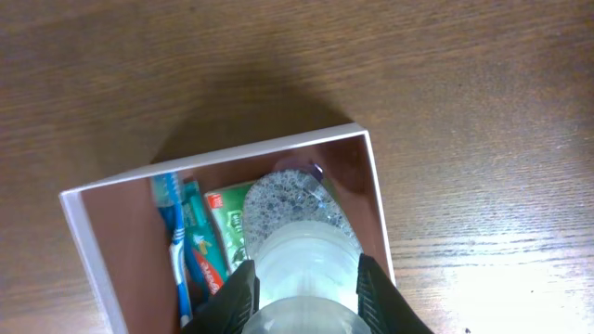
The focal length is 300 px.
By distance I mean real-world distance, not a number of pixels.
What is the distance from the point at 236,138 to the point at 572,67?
26.2cm

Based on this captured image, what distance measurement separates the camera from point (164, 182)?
25.8cm

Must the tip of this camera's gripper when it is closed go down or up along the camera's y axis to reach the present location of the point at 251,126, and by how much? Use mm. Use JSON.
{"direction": "up", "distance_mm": 69}

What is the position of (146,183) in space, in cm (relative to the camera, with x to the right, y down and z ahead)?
(-12.8, 1.5, 26.0)

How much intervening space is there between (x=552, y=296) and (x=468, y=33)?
0.229m

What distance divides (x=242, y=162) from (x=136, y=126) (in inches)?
4.08

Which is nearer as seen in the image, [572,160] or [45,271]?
[572,160]

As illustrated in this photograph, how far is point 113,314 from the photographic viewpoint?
0.673 ft

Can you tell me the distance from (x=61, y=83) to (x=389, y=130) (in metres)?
0.295

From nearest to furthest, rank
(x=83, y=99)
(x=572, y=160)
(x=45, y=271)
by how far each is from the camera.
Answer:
1. (x=572, y=160)
2. (x=83, y=99)
3. (x=45, y=271)

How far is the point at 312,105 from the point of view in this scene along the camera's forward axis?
24.8 cm

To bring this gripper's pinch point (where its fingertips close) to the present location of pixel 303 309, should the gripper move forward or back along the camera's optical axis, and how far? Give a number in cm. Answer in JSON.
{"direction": "back", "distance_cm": 2.0}

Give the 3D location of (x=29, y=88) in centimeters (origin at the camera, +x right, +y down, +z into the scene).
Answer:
(-24.7, -7.2, 27.8)

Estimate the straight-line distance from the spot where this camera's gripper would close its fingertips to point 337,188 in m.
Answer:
0.161

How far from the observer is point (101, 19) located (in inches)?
10.12

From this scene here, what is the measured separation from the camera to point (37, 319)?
0.329m

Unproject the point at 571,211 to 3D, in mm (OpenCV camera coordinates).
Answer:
(221, 36, 238)

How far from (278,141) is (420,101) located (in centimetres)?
11.7

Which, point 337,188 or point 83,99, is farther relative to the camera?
point 83,99

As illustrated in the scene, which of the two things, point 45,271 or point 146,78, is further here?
point 45,271

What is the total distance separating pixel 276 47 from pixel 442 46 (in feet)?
0.421

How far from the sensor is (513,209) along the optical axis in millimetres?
243

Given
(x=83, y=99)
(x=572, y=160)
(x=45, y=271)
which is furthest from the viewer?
(x=45, y=271)

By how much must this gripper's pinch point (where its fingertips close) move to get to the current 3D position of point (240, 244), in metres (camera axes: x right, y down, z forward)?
(-0.043, 0.029, 0.150)

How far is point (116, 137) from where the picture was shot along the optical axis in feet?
0.905

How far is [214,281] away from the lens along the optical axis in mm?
269

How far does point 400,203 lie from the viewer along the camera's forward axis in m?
0.254
